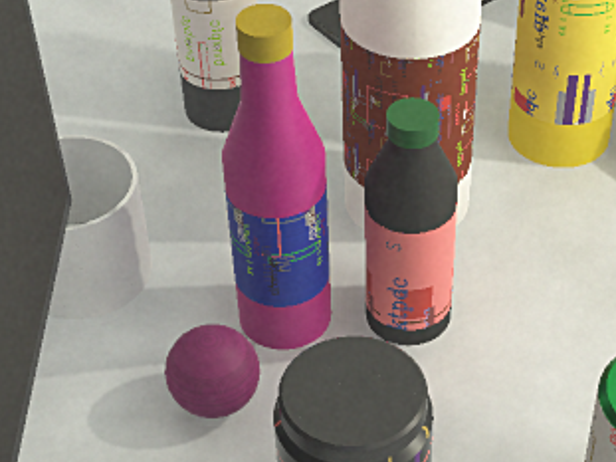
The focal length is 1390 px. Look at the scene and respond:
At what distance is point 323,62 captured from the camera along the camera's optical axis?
110.4 cm

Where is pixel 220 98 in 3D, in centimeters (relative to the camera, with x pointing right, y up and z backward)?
(-6.2, 9.6, -102.4)

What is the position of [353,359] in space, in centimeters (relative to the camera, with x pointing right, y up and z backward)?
(2.4, -6.7, -71.8)

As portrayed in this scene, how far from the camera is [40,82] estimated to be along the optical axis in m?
0.74

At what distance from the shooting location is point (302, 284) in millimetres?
852

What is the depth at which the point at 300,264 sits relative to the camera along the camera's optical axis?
84.0cm

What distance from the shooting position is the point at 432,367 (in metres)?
0.87

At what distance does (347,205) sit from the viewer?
0.97 m

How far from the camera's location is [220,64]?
1003mm

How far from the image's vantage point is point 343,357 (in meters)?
0.72

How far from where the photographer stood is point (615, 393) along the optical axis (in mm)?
712
